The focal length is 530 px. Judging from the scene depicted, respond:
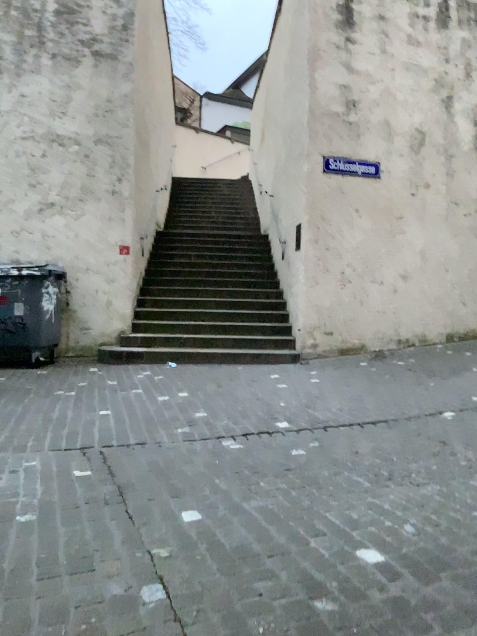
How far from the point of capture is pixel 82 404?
16.2ft

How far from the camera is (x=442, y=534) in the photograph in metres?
2.34

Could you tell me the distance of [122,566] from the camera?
6.56 feet

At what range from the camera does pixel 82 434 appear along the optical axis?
4000 millimetres

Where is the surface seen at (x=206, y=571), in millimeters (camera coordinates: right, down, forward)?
(-117, 972, 1976)

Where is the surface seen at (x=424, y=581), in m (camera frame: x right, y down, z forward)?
(0.69, 1.00, 1.95)

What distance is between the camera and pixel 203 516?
249cm

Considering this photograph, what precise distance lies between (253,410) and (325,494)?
7.07ft

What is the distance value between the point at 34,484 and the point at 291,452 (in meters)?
1.67

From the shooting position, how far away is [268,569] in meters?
2.00

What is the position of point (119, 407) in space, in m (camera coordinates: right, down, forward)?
(-1.09, 0.89, 4.90)

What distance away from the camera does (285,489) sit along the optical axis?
291 cm

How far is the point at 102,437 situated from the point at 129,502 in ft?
4.47

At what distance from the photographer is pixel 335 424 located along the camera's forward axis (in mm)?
4488

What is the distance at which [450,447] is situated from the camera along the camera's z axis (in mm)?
3748

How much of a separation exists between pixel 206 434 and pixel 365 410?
1665mm

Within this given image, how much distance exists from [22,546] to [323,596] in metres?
1.21
